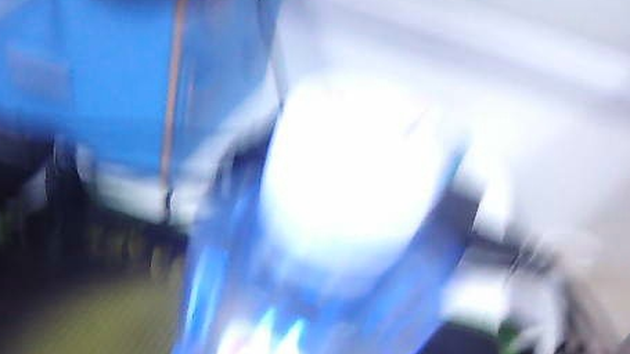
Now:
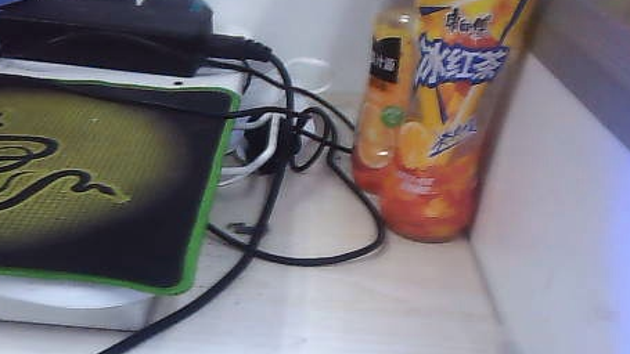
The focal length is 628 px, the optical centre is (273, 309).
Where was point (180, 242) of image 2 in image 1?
out of view
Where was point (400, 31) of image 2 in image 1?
out of view
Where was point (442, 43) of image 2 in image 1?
out of view
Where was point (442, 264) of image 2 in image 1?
out of view
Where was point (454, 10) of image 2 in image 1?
out of view
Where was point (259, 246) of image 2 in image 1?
out of view
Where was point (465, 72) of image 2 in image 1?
out of view
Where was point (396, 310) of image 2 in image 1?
out of view
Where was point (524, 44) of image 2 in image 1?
out of view
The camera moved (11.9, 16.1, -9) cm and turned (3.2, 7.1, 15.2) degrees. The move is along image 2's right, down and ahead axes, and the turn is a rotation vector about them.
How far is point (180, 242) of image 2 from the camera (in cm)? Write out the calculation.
Same point in image 1: out of view, so can't triangulate
Estimated depth: about 30.0 cm
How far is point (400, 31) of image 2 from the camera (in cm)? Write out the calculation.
Same point in image 1: out of view, so can't triangulate
Estimated depth: about 42.6 cm
